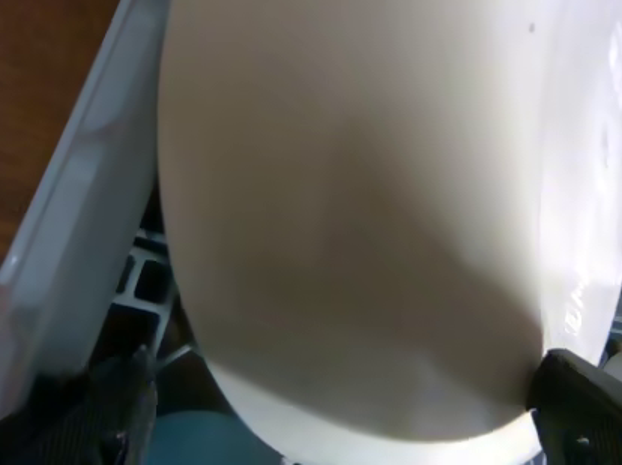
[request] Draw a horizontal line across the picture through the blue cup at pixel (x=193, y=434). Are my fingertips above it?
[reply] Yes.
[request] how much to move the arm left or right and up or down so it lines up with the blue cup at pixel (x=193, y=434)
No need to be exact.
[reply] Move 5 cm left and 7 cm down to align with the blue cup at pixel (x=193, y=434).
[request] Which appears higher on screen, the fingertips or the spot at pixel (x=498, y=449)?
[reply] The fingertips are higher in the image.
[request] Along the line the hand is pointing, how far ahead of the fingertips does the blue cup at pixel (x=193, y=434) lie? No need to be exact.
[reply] 4 cm in the pointing direction.
